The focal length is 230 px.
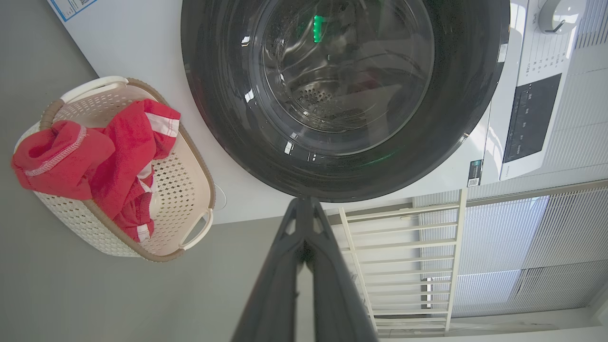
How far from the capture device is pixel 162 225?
0.501 metres

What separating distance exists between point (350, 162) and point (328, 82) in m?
0.156

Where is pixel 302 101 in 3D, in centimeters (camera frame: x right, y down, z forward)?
(-0.7, -15.8, 44.5)

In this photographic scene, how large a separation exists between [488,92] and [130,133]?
58.9 cm

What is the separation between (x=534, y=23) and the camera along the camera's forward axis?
12.86 inches

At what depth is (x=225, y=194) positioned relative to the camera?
0.589 metres

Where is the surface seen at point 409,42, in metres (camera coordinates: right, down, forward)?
(0.157, -0.214, 0.344)

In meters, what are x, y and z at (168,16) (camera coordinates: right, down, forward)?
(-0.229, -0.277, 0.366)

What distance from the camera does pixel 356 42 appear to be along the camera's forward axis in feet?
1.217

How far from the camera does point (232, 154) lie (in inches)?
17.83

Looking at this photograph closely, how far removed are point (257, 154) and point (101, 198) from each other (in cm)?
26.4

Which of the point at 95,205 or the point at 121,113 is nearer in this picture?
the point at 95,205

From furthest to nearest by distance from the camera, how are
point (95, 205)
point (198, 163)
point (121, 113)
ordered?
point (198, 163) → point (121, 113) → point (95, 205)

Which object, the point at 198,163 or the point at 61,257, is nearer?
the point at 61,257

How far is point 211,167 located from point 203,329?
452mm

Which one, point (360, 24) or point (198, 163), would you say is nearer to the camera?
point (360, 24)

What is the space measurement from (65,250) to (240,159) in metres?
0.333

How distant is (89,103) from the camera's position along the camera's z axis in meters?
0.341

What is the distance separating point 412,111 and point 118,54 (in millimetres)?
552

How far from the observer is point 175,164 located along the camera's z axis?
0.522 m

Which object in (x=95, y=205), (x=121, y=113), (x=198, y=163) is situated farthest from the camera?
(x=198, y=163)

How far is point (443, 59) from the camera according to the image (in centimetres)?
34.1

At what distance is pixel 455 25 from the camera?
0.304 meters
